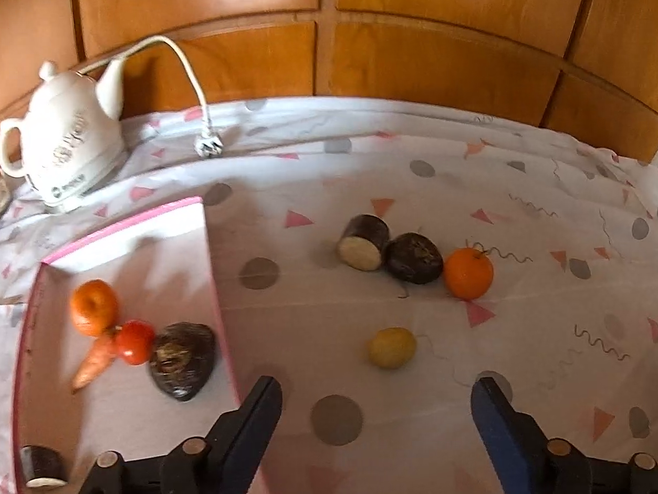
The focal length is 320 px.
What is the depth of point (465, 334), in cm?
22.3
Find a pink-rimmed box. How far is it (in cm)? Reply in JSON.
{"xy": [152, 256], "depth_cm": 22.3}
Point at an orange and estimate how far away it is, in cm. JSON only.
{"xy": [467, 270], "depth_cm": 22.5}
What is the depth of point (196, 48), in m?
0.29
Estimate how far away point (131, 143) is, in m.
0.33
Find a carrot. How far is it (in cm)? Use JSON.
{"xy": [105, 346], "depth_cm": 15.3}
